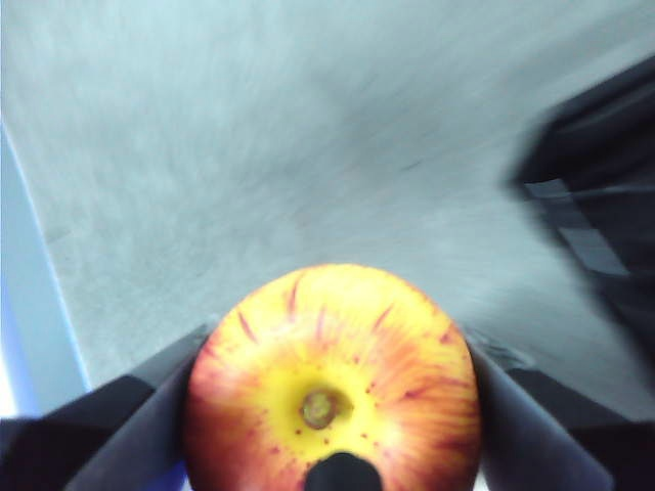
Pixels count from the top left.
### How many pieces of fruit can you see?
Just one

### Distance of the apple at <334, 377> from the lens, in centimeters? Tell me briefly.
Somewhere near 9.1 centimetres.

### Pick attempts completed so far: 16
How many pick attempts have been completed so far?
So far, 16 pick attempts have been completed.

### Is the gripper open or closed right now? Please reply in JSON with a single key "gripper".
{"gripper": "open"}

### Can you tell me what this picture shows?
A red and yellow apple sits between dark gripper fingers above a blurry grey surface, with a black object off to the right and a pale blue edge on the left.

